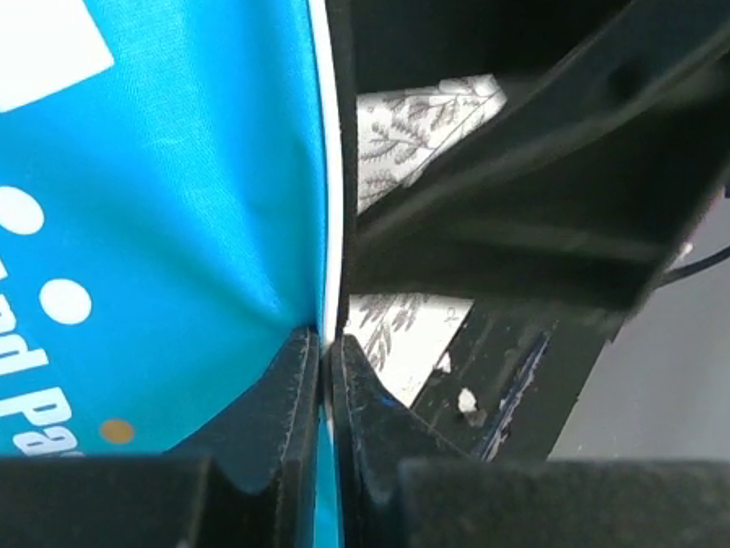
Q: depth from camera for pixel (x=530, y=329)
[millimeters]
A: 395
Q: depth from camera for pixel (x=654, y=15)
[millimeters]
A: 107
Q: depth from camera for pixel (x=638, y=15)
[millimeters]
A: 110
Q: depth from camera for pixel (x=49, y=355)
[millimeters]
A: 144
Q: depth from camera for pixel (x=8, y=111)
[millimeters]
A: 121
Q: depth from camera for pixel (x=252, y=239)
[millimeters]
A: 134
